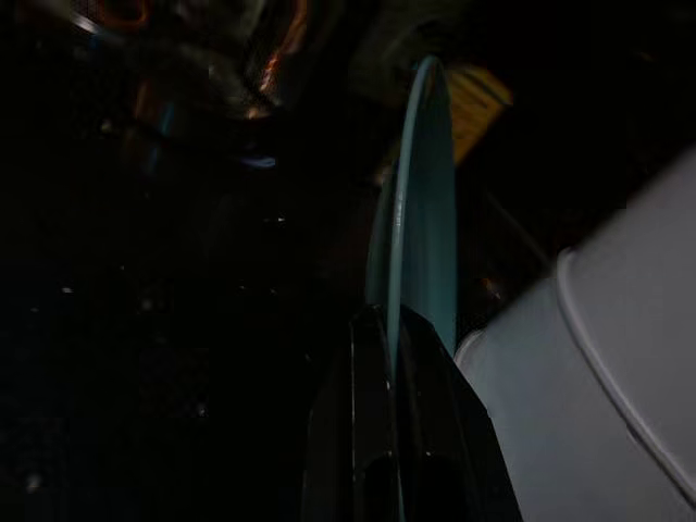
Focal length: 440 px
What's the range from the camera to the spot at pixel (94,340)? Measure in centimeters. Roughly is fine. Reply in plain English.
20 cm.
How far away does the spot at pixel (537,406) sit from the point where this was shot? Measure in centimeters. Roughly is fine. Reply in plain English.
21 cm.
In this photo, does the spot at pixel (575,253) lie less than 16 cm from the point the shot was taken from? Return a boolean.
false
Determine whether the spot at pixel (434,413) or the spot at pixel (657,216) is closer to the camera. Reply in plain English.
That would be the spot at pixel (434,413).
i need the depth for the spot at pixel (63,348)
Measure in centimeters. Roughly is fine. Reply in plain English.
Roughly 19 cm from the viewpoint.
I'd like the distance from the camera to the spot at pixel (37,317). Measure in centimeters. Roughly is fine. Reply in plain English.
The camera is 19 cm from the spot at pixel (37,317).
